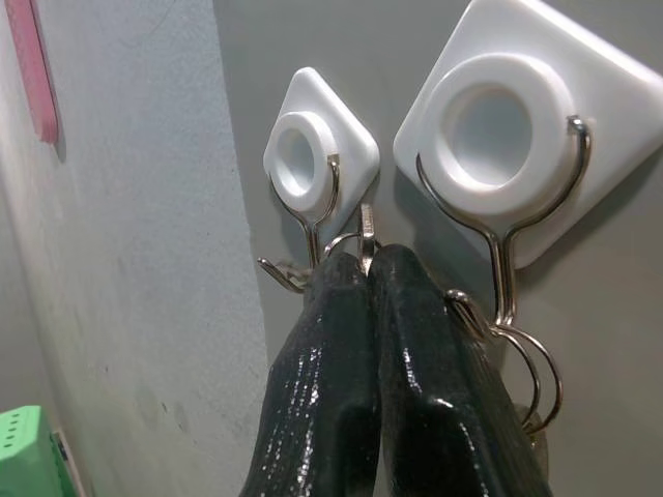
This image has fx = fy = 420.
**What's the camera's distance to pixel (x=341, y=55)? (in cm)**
11.5 centimeters.

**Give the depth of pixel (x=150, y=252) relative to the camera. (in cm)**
30.0 centimeters.

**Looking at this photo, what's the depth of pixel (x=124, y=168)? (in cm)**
31.2 centimeters.

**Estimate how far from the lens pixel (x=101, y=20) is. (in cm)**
28.7 centimeters.

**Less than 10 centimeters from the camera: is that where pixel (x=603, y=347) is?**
Yes.

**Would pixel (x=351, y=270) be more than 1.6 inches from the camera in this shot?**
Yes.

